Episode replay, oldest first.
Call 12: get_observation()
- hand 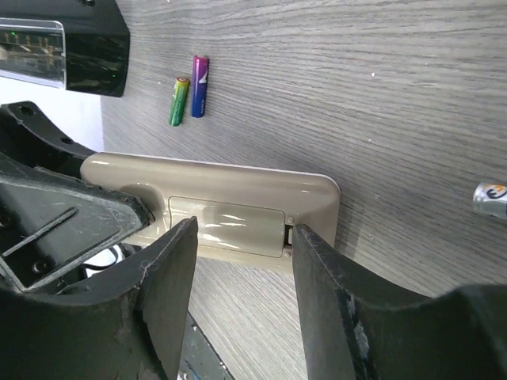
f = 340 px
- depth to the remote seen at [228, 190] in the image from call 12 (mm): 153
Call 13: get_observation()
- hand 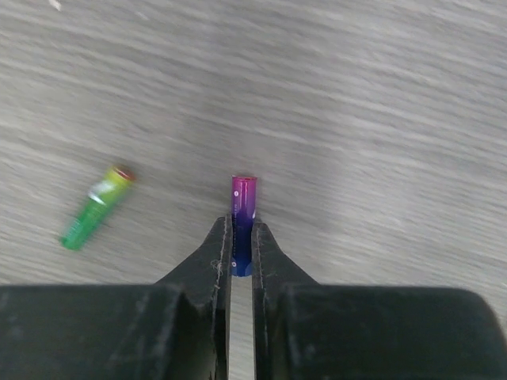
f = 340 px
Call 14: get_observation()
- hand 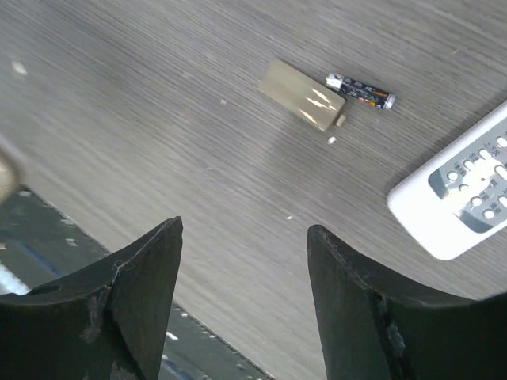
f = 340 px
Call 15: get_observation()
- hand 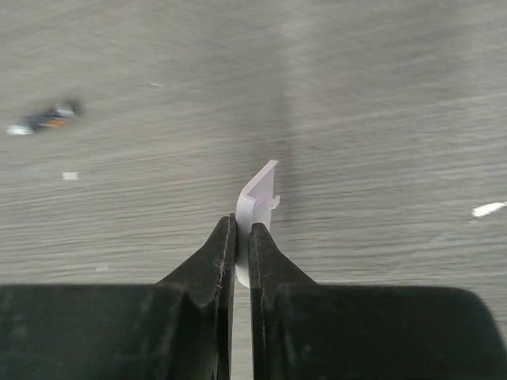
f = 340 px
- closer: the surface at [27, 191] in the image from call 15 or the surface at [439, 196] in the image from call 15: surface at [439, 196] in the image from call 15
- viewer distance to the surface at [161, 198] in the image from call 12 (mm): 163
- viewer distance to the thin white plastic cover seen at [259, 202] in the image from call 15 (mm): 144
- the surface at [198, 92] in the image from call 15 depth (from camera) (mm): 178
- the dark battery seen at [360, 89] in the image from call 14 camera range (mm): 205
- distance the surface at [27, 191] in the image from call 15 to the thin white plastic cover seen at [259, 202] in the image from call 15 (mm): 165
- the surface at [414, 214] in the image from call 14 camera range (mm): 205
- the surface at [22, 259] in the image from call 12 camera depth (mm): 176
